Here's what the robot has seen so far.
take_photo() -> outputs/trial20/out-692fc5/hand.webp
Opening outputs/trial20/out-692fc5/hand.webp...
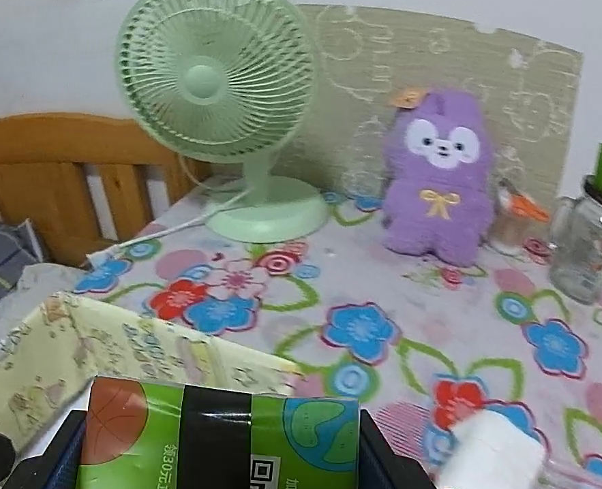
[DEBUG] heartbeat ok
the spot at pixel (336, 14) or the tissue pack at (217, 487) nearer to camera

tissue pack at (217, 487)

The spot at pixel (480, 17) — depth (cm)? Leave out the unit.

46.6

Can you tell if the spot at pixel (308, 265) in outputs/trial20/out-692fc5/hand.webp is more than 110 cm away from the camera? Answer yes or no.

No

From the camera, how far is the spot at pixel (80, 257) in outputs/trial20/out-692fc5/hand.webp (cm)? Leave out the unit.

92.5

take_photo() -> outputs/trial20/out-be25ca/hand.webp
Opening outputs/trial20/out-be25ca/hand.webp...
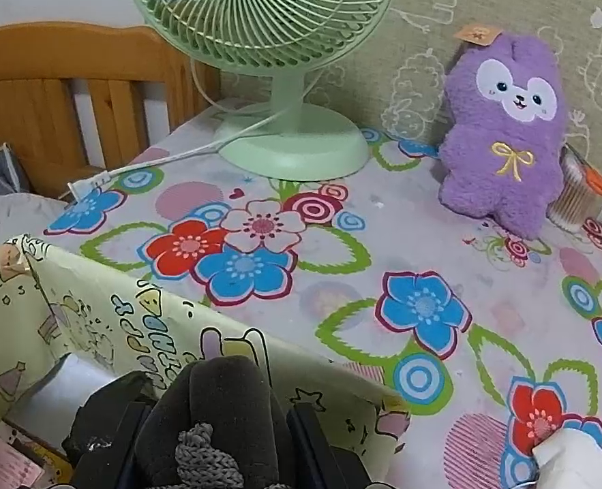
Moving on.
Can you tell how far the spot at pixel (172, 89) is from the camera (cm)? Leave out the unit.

56.5

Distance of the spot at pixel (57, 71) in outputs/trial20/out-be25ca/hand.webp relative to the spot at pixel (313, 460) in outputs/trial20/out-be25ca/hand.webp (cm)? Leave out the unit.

76.1

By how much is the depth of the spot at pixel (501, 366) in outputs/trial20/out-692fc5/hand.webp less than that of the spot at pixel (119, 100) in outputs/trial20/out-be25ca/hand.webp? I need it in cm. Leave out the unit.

25.6

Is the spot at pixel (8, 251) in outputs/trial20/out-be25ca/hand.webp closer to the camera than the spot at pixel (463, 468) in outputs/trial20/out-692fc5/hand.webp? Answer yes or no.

Yes

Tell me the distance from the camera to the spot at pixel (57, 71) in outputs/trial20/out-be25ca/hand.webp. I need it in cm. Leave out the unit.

60.8

